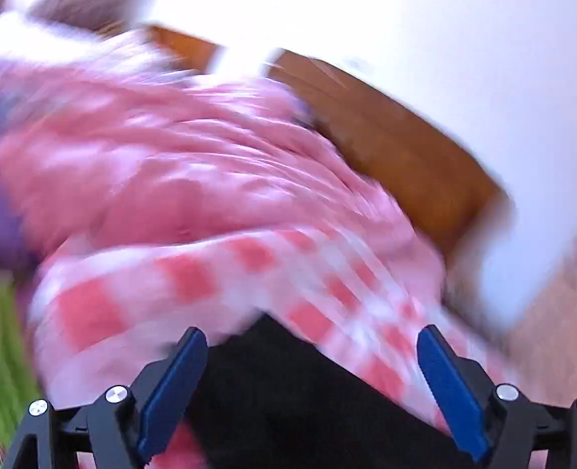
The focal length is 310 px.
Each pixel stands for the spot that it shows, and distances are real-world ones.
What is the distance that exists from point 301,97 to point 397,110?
0.60m

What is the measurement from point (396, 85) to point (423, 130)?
14.07 inches

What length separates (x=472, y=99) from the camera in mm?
1475

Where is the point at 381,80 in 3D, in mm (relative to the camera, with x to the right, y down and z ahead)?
(562, -974, 1713)

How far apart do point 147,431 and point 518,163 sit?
6.463 feet

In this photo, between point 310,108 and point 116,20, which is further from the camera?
point 116,20

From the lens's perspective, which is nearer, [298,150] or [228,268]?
[228,268]

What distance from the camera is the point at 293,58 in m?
1.89

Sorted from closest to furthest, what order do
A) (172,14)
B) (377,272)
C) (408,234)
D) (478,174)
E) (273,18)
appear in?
(377,272), (408,234), (478,174), (273,18), (172,14)

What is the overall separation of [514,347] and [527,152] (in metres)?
1.12

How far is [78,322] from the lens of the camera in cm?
18.9

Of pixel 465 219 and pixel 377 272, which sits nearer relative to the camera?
pixel 377 272

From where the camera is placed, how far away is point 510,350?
4.260 ft

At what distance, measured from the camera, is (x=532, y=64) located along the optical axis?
1.24 meters

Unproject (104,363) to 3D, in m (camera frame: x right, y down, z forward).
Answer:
(-0.133, 0.089, 0.178)

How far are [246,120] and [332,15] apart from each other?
1408 millimetres

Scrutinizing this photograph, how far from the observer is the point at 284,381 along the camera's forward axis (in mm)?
228

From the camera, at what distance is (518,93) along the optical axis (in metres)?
1.33

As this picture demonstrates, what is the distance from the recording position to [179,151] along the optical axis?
62.3 centimetres

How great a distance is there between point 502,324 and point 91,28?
4743mm

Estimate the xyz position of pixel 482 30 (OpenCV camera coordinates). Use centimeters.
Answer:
(118.0, -131.7, 134.9)

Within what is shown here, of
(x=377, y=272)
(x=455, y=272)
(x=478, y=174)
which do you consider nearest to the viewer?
(x=377, y=272)

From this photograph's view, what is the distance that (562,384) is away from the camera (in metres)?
0.74
